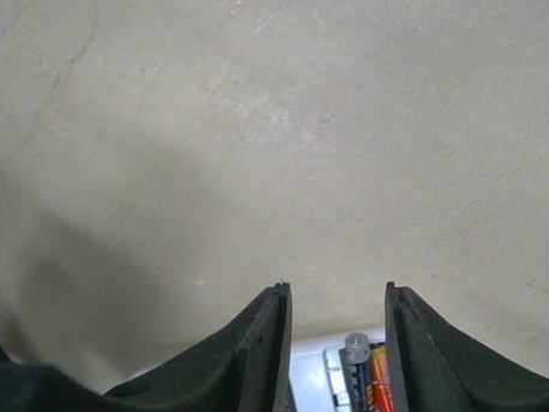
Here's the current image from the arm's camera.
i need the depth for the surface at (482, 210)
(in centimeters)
22.1 cm.
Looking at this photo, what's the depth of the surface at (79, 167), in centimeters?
27.8 cm.
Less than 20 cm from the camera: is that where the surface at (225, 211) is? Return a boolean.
False
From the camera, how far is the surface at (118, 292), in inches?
10.7 in.
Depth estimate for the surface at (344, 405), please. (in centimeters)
22.2 cm.
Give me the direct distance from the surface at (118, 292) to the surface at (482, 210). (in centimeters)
18.2 cm.
